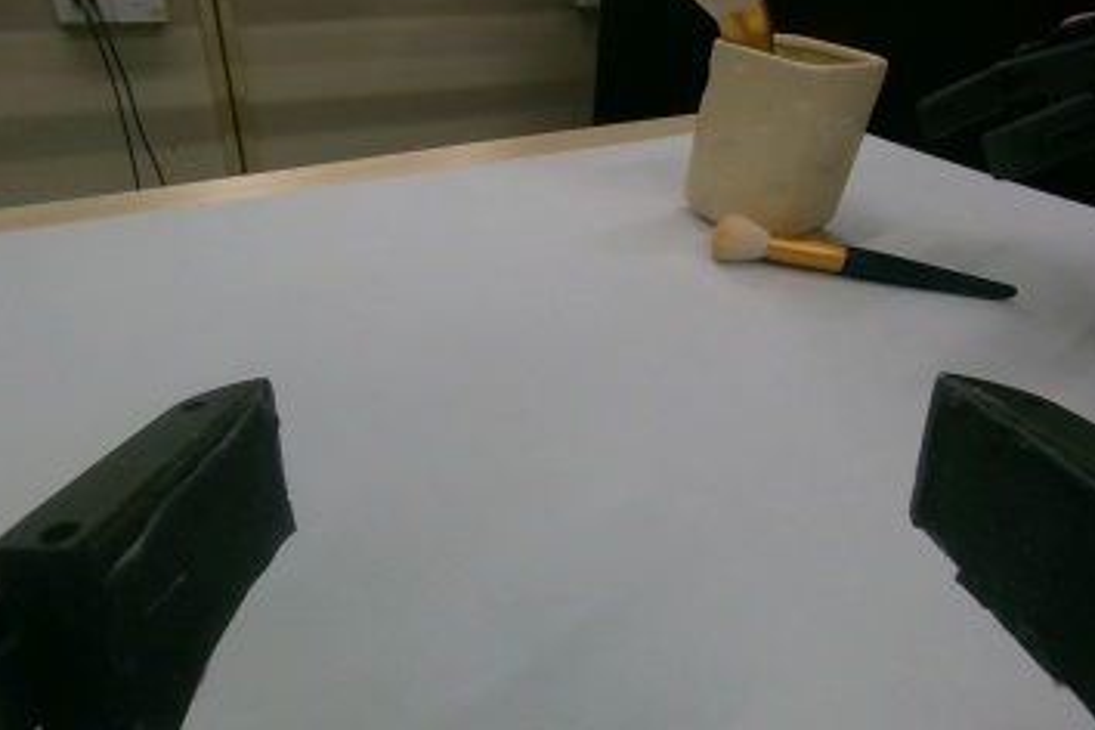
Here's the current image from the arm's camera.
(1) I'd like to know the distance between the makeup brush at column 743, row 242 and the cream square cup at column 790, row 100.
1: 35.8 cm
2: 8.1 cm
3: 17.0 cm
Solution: 2: 8.1 cm
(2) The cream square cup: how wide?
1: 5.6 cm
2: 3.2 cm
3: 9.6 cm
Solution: 3: 9.6 cm
